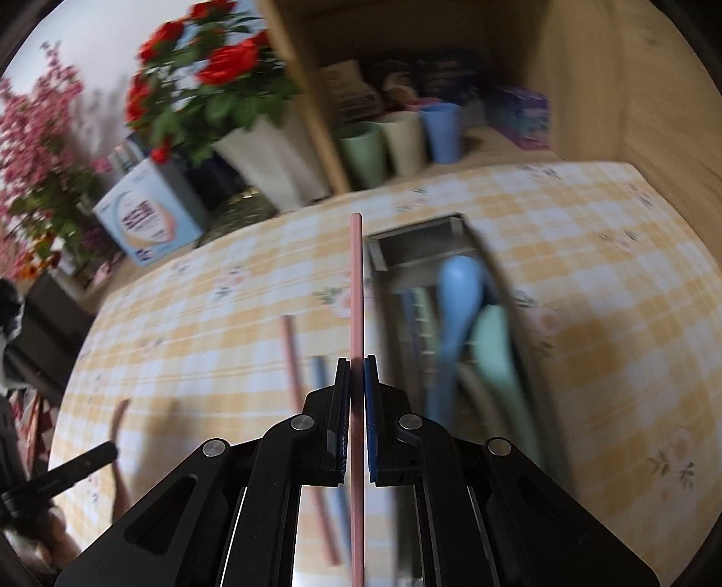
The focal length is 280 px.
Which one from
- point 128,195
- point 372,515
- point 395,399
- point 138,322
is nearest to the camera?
point 395,399

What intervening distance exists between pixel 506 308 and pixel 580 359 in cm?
8.3

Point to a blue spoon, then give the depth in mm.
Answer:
(457, 280), 217 mm

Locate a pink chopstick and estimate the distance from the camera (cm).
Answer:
[355, 280], 15.3 cm

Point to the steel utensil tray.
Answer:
(419, 246)

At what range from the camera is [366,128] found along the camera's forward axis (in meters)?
0.40

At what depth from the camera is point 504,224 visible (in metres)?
0.28

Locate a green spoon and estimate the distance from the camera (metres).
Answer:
[492, 343], 0.165 metres

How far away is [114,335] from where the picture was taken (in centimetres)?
38.7

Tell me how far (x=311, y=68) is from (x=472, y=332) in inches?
17.18

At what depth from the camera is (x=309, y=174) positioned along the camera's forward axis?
424 mm

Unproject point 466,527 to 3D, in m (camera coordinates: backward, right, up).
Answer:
(-0.040, 0.022, -0.047)

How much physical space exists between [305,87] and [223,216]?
0.41 metres

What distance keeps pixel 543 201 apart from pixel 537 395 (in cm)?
27.2

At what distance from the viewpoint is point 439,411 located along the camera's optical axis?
0.531ft

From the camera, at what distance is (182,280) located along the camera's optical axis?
409mm

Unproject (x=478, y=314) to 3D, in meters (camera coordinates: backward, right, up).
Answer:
(-0.197, 0.088, -0.015)

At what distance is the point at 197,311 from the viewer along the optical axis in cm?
33.5

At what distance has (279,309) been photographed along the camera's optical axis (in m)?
0.29

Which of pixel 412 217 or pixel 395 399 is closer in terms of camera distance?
pixel 395 399

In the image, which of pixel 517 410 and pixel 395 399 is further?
pixel 517 410
